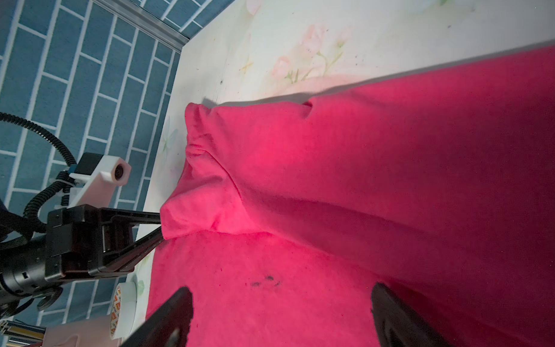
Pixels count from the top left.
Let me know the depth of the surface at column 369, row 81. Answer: 130 mm.
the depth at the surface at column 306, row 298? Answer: 128 mm.
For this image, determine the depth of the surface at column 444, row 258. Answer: 82 mm.
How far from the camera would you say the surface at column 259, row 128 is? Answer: 176 mm.
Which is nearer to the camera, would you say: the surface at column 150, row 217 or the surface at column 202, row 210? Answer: The surface at column 202, row 210.
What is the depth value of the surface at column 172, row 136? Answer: 412 mm.
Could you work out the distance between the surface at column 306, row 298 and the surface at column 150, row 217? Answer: 199 mm.
